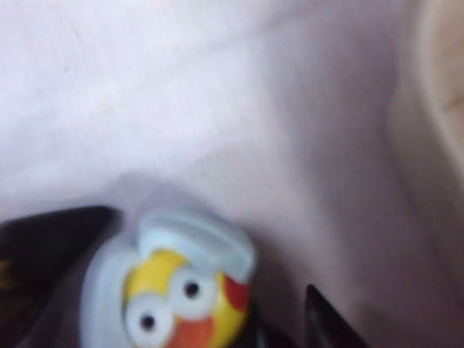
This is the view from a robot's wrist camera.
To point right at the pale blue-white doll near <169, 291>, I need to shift 0.3 cm left and 0.4 cm up.
